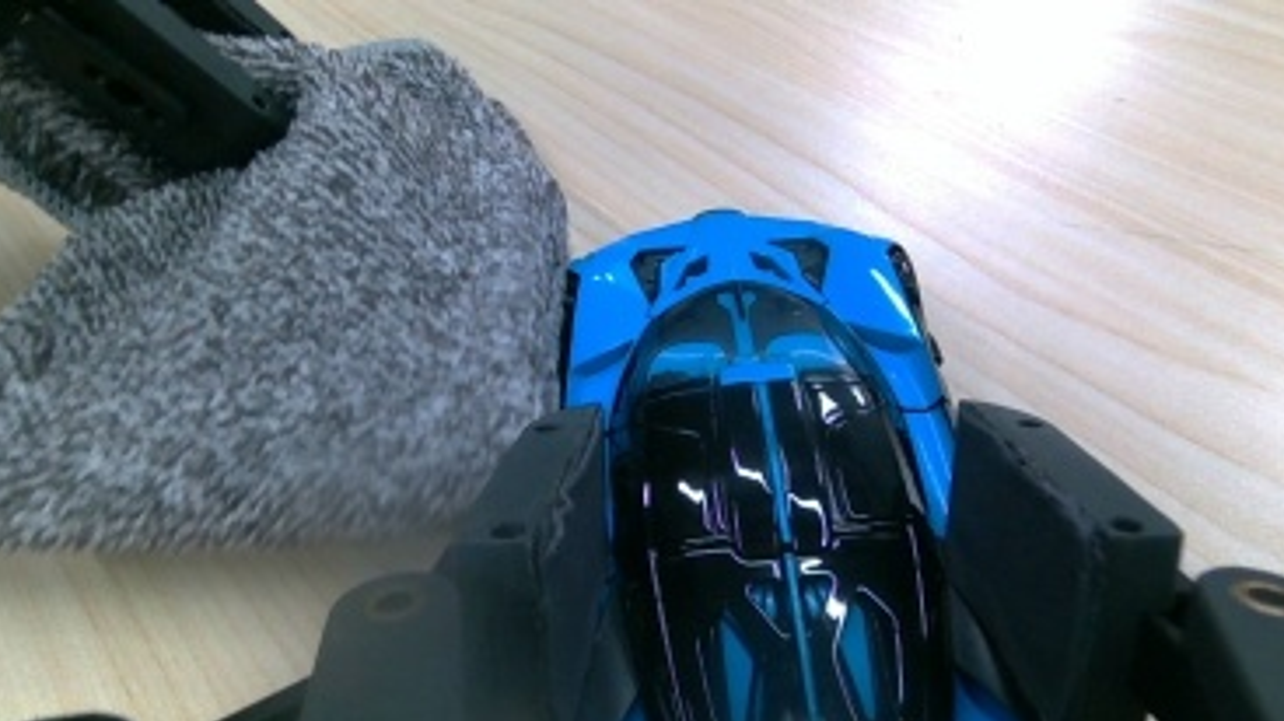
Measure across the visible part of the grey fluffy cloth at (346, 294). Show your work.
True span ~ 9.1 cm
Opposite edges: (26, 294), (558, 294)
Span in the image = 558 - 26 = 532 px
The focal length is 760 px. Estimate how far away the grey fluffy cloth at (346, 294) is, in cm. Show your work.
Distance from the camera = focal length * true span / span in the image = 760 * 9.1 / 532 = 13.0 cm
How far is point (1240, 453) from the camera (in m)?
0.141
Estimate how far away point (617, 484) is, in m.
0.094
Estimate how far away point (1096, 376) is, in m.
0.153
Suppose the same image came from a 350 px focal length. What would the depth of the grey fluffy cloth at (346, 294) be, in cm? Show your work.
Distance from the camera = focal length * true span / span in the image = 350 * 9.1 / 532 = 6.0 cm
